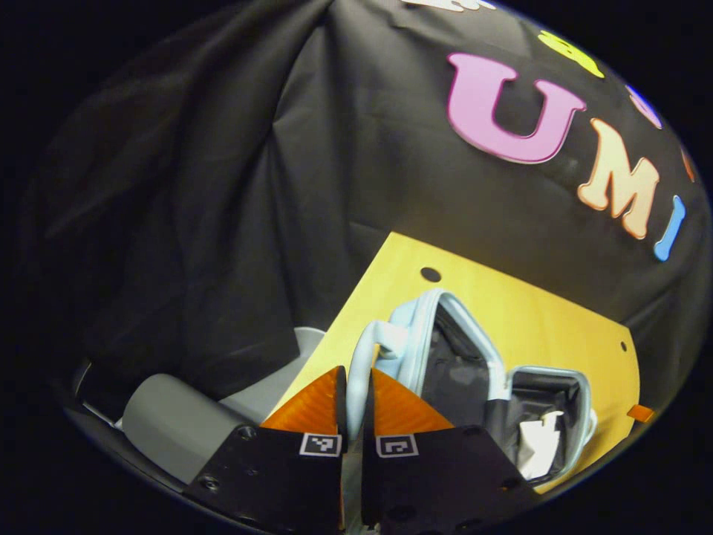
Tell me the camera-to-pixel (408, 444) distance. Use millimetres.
60 millimeters
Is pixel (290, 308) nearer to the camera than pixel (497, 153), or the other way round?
Pixel (497, 153)
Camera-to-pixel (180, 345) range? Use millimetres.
525 millimeters
